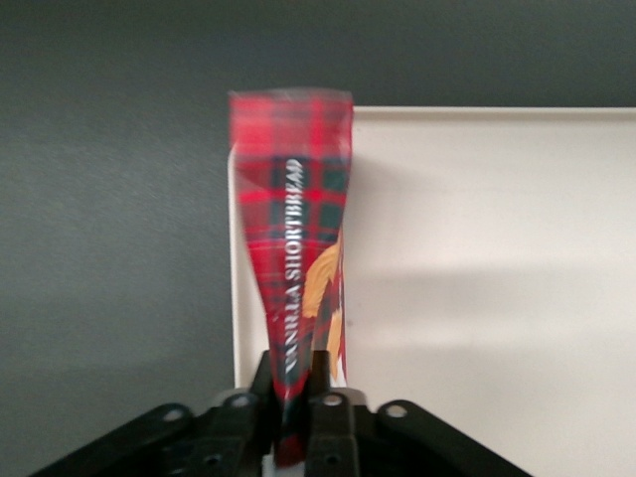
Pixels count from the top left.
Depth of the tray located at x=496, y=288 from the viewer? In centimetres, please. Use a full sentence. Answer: Measured from the camera, the tray located at x=496, y=288 is 24.6 centimetres away.
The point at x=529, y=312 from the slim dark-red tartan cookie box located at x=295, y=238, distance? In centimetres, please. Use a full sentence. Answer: The vector from the point at x=529, y=312 to the slim dark-red tartan cookie box located at x=295, y=238 has a length of 20.1 centimetres.
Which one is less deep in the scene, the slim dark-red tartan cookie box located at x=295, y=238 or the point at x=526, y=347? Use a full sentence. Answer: Checking the slim dark-red tartan cookie box located at x=295, y=238 against the point at x=526, y=347, the one with less depth is the slim dark-red tartan cookie box located at x=295, y=238.
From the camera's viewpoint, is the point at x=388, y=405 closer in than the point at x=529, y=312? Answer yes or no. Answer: yes
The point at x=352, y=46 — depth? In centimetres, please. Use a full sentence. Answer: Along the camera's viewing axis, the point at x=352, y=46 is 23.6 centimetres out.
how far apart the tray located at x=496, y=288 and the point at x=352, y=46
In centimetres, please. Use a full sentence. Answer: The distance of the tray located at x=496, y=288 from the point at x=352, y=46 is about 17.7 centimetres.
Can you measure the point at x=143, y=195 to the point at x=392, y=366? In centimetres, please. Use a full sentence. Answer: The real-world distance between the point at x=143, y=195 and the point at x=392, y=366 is approximately 18.4 centimetres.
